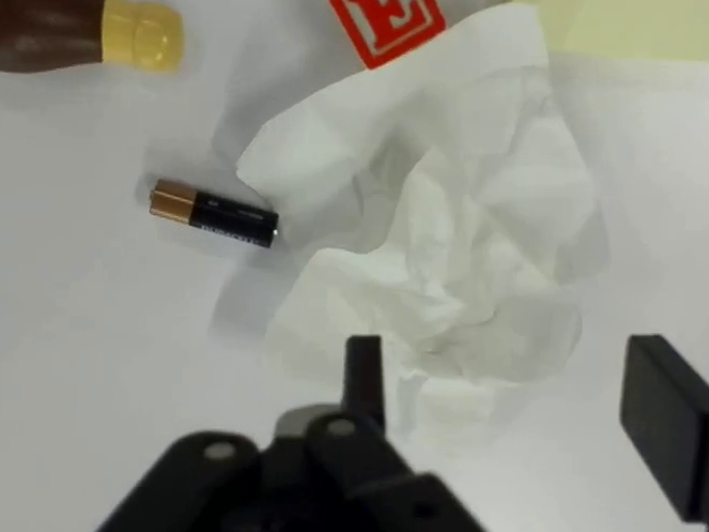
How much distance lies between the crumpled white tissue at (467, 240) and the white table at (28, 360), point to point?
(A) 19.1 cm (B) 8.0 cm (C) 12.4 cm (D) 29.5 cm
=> A
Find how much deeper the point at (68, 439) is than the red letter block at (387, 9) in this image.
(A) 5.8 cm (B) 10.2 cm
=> B
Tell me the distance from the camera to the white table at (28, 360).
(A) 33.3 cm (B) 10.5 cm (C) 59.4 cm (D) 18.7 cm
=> A
